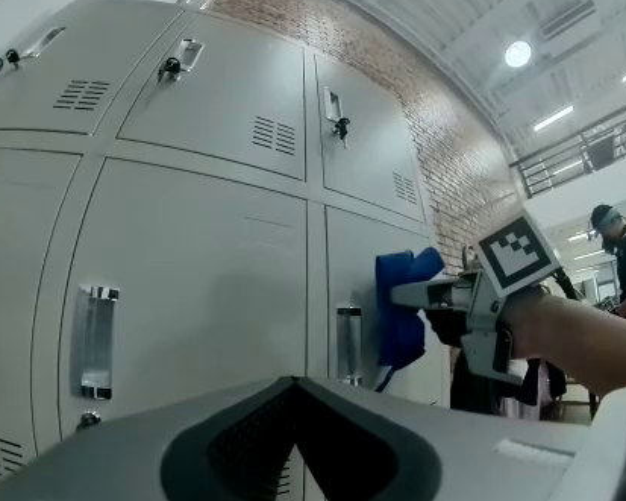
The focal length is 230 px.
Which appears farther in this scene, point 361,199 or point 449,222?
point 449,222

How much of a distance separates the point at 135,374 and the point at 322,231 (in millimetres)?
278

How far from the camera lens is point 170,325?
0.630 ft

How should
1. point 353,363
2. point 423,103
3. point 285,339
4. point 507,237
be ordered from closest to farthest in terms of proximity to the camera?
point 507,237
point 285,339
point 353,363
point 423,103

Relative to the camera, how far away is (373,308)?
32.6cm

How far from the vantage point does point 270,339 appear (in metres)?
0.24

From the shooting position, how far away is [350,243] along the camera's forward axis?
1.123 feet

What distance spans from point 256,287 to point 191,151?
0.19 m

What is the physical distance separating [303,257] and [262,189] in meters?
0.10

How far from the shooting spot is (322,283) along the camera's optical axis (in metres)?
0.29

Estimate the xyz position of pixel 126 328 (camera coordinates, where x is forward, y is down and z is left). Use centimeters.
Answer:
(17.0, 7.2, 17.6)

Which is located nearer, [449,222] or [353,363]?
[353,363]

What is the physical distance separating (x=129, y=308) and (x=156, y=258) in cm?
5.7

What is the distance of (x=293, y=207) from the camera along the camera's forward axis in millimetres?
309

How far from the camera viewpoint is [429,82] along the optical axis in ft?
10.00

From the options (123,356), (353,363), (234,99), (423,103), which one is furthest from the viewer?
(423,103)

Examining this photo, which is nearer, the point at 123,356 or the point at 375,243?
the point at 123,356

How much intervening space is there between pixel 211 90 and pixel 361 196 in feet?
0.99

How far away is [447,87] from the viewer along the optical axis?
3562 mm

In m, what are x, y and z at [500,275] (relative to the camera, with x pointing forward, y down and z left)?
(0.179, 0.020, -0.173)

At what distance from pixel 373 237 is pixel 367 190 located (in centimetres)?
9.2

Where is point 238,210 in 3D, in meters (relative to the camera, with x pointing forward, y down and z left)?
(0.267, -0.050, 0.089)

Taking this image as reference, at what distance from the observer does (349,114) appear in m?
0.46
